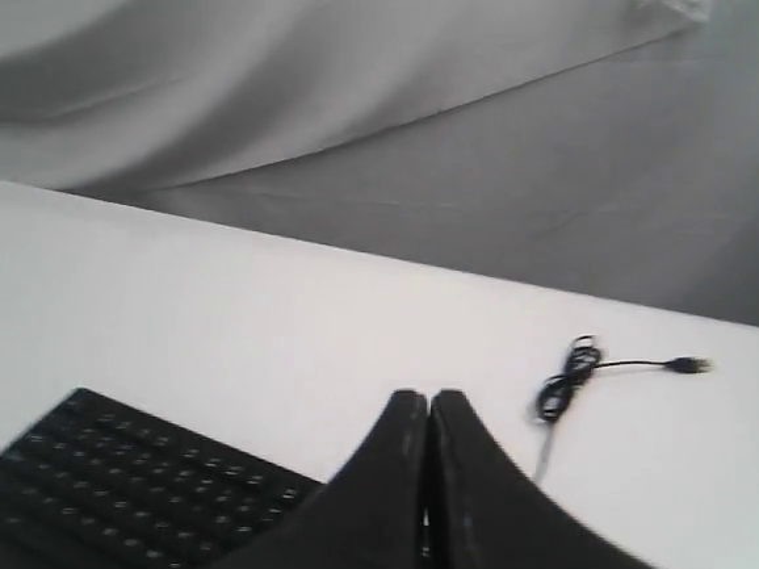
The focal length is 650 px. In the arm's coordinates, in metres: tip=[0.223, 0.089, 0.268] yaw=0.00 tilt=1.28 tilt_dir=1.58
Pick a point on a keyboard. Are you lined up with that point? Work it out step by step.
Keyboard: pixel (121, 500)
Where the gripper would land, going straight down: below the image
Gap right in the image ≈ -0.206 m
Gap up in the image ≈ 0.193 m
Image right, in the arm's axes = (cos(yaw), sin(yaw)) = (cos(0.00), sin(0.00)) = (1.000, 0.000)
Image up, in the arm's axes = (-sin(yaw), cos(yaw)) = (0.000, 1.000)
Move = gap right × image right + gap up × image up = -0.206 × (1.000, 0.000) + 0.193 × (0.000, 1.000) = (-0.206, 0.193) m
Target = tip + move = (0.223, 0.089) + (-0.206, 0.193) = (0.017, 0.282) m
Distance to move = √((-0.206)² + 0.193²) = 0.282 m
Lined up (within 0.02 m)? 0.282 ≥ 0.02, so no
